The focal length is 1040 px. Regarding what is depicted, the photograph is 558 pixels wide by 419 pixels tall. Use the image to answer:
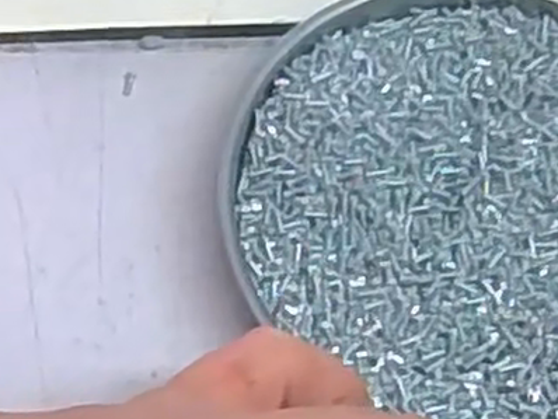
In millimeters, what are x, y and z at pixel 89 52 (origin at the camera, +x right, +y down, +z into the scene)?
(-56, -46, 309)

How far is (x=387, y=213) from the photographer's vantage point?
27.4 centimetres

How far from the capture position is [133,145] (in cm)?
29.5

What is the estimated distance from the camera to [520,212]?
276 millimetres

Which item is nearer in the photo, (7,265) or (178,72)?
(7,265)

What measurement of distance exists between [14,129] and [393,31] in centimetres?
11.0

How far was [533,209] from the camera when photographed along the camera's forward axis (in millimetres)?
276

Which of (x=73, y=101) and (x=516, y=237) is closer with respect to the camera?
(x=516, y=237)

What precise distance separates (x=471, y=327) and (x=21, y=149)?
133 millimetres

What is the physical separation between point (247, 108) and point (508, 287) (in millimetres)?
83

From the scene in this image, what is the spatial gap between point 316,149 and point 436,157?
3.3cm

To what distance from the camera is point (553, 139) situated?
0.285 metres

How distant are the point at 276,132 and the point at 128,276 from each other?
56 millimetres

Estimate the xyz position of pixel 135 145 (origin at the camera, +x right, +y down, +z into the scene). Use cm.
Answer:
(-4.1, -1.8, 29.5)

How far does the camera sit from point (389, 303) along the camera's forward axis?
0.861ft

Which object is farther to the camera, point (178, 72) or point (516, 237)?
point (178, 72)

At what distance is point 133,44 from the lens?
31.0 cm

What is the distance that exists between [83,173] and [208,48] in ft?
0.179

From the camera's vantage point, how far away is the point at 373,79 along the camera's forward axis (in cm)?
28.4

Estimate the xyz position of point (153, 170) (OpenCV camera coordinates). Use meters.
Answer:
(-0.035, -0.011, 0.291)

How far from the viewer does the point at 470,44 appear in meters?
0.296
